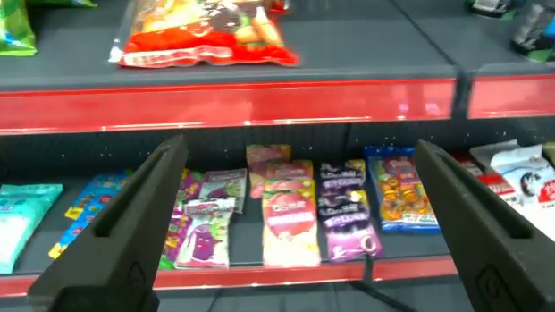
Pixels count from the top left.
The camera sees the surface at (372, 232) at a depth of 60.5 centimetres.
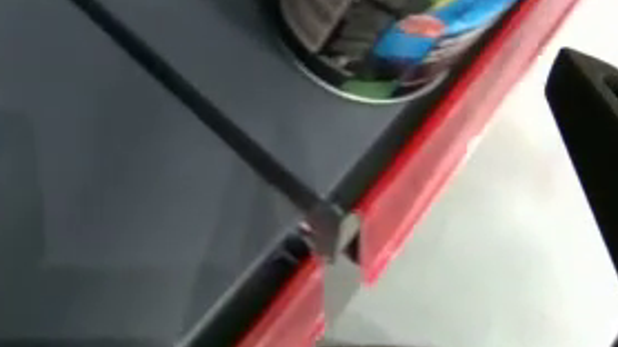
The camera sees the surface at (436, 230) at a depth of 130.8 centimetres.
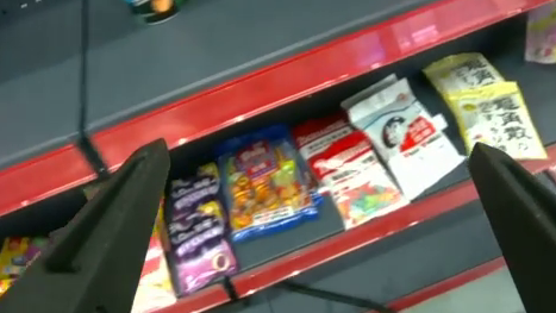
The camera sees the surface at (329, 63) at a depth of 38.8 centimetres.
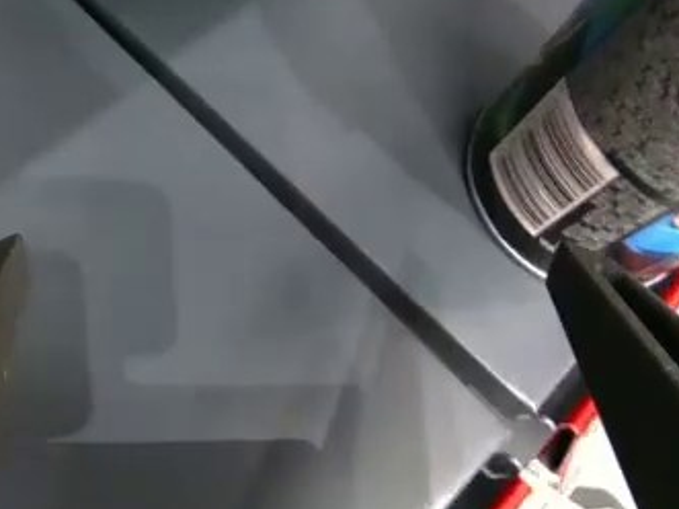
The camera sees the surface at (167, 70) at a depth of 19.4 centimetres.
